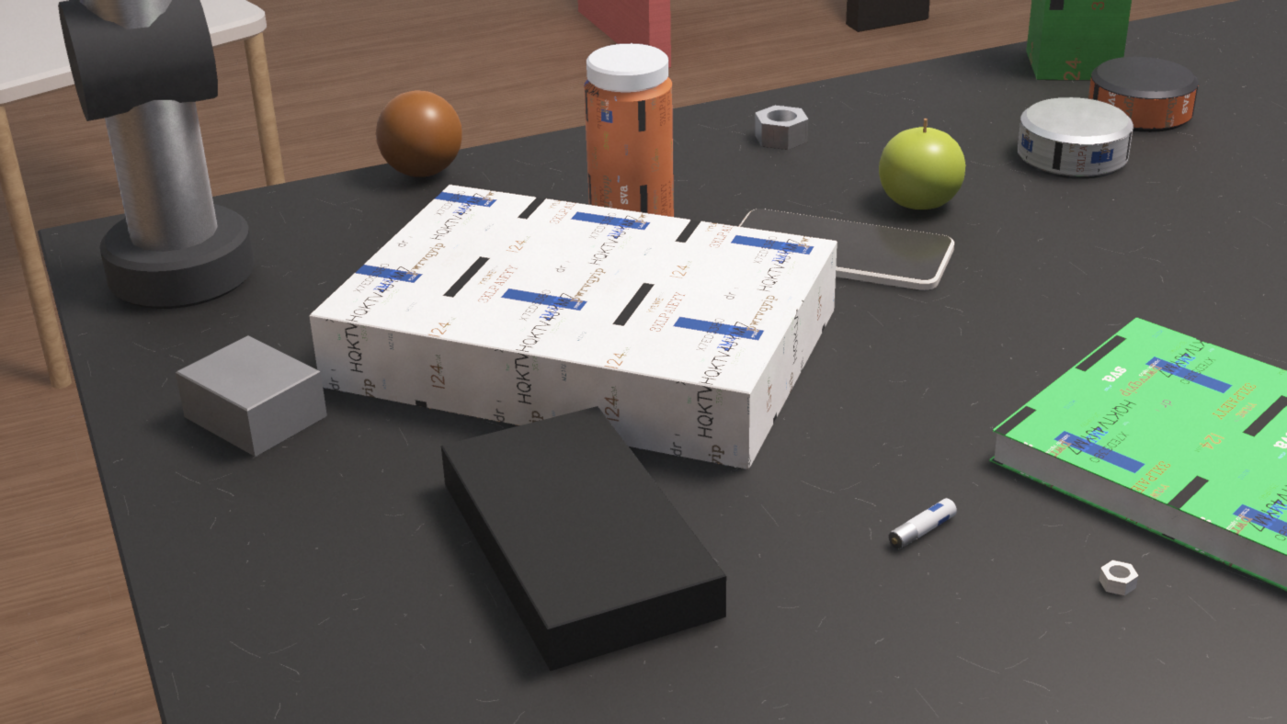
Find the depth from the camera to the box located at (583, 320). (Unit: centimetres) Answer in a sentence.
The box located at (583, 320) sits 97.2 cm from the camera.

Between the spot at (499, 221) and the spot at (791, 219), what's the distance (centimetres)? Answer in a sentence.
The direct distance between the spot at (499, 221) and the spot at (791, 219) works out to 22.4 cm.

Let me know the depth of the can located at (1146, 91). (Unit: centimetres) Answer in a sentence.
From where the picture was taken, the can located at (1146, 91) is about 130.0 cm away.

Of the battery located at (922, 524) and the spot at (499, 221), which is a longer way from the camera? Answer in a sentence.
From the camera's viewpoint, the farther of the battery located at (922, 524) and the spot at (499, 221) is the spot at (499, 221).

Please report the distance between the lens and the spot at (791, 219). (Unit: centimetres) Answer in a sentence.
The z-distance from the camera to the spot at (791, 219) is 117.9 cm.

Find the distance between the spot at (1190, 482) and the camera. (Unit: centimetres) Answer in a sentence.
The distance from the camera to the spot at (1190, 482) is 87.2 cm.

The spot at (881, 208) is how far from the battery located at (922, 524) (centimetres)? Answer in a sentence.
The actual distance between the battery located at (922, 524) and the spot at (881, 208) is close to 40.0 cm.

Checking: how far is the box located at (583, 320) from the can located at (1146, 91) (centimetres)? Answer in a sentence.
As the crow flies, the box located at (583, 320) to the can located at (1146, 91) is 58.1 cm.

